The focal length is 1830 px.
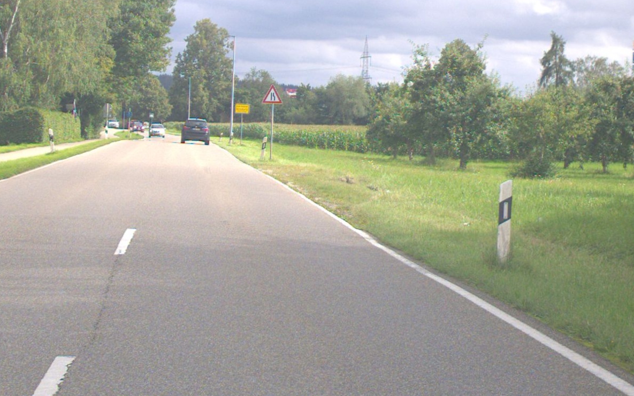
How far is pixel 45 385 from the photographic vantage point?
405 inches

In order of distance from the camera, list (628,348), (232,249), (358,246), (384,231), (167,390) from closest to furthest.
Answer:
1. (167,390)
2. (628,348)
3. (232,249)
4. (358,246)
5. (384,231)

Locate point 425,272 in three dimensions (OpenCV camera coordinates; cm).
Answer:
(108, 74, 1840)

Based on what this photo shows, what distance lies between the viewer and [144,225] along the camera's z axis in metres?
23.1

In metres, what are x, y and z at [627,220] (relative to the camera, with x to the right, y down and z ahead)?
(4.49, 0.33, 26.60)

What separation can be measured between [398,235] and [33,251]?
6375mm

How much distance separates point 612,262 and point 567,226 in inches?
201

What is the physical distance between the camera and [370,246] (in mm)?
21940

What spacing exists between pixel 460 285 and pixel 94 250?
4.43m

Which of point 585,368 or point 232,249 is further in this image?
point 232,249

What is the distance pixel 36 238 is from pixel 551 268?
19.2ft

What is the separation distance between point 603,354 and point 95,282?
5658 millimetres

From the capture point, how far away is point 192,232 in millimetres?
22682

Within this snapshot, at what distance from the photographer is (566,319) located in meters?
13.8

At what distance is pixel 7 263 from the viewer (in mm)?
17648

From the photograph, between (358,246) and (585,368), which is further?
(358,246)

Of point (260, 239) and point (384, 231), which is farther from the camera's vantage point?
point (384, 231)

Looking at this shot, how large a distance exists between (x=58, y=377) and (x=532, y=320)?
462 cm

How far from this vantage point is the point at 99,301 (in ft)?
48.1

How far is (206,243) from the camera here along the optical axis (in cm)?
2085

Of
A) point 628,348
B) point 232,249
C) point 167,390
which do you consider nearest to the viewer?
point 167,390

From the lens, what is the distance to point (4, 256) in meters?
18.4

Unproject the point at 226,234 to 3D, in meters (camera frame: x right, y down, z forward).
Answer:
(-1.12, 0.45, 22.79)
